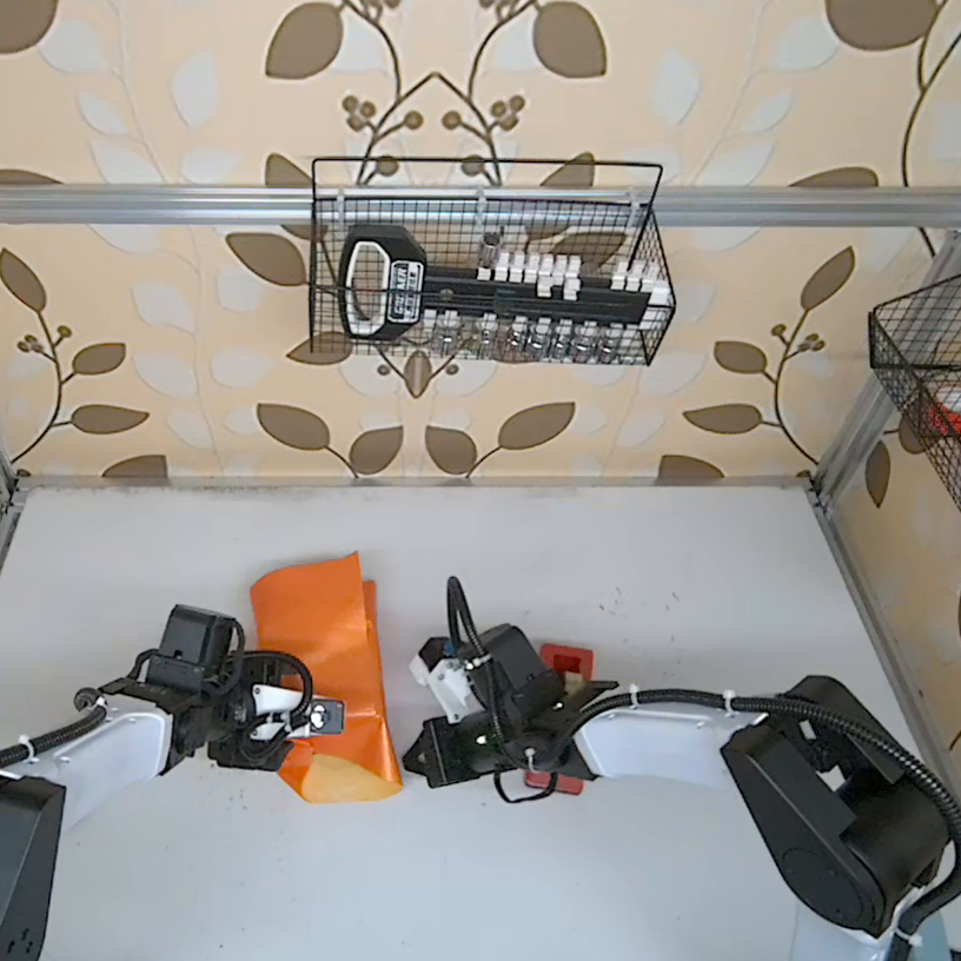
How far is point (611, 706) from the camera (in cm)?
69.9
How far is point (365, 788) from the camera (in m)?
0.928
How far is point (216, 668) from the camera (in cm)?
76.7
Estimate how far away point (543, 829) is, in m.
0.897
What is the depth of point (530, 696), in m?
0.771
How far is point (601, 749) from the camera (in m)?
0.667
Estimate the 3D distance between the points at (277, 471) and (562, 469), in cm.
40.9
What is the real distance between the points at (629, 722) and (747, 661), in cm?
45.9
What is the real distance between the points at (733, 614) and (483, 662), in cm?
46.8
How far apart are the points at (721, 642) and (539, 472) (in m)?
0.349
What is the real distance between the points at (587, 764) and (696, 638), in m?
0.424
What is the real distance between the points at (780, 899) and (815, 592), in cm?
66.9
